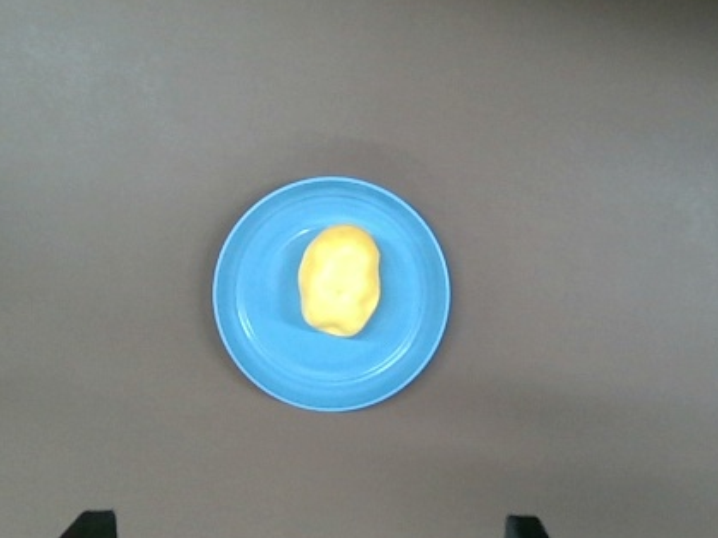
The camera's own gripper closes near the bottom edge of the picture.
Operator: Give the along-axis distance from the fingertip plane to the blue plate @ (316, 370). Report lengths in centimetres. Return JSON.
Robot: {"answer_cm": 41.1}
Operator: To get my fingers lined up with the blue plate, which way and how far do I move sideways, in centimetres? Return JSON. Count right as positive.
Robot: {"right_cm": -2.4}
